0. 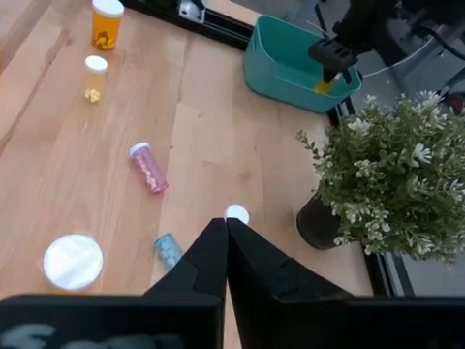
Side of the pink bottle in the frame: left.
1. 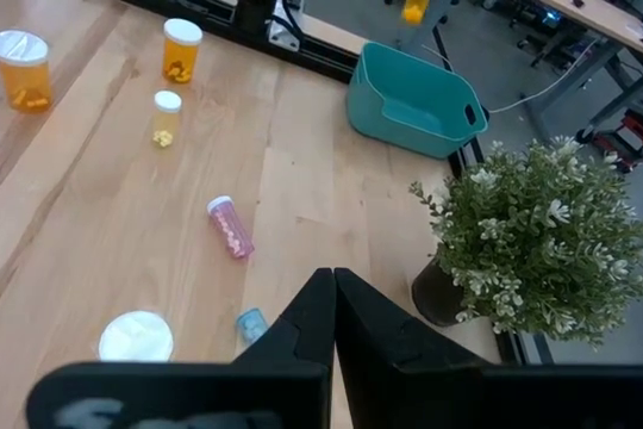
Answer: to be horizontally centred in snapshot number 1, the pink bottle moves right.
